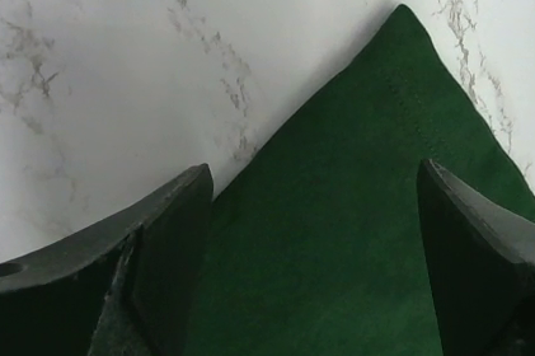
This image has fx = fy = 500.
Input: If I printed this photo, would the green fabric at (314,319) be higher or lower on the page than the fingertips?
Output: Lower
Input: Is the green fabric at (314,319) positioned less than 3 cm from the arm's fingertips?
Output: No
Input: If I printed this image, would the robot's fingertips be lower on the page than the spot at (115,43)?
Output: Yes
